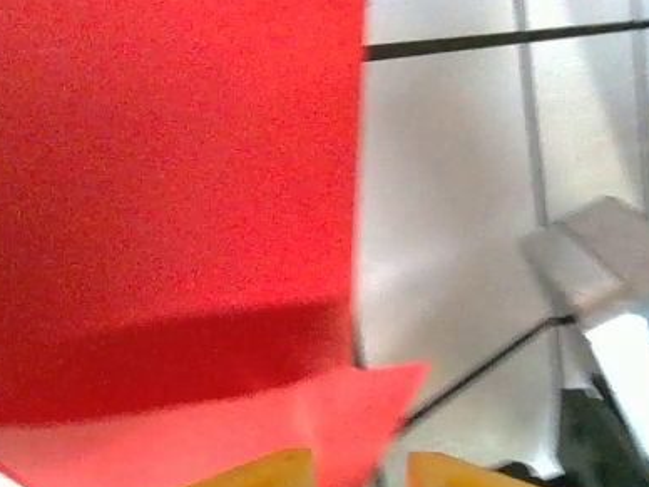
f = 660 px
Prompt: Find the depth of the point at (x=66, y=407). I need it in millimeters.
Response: 118 millimeters

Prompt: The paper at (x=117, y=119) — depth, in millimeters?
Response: 122 millimeters

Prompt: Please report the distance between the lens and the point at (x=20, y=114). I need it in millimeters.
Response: 111 millimeters

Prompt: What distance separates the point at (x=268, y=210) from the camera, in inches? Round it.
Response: 6 inches

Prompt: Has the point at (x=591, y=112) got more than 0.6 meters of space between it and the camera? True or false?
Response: false

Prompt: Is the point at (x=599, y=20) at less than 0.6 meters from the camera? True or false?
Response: true

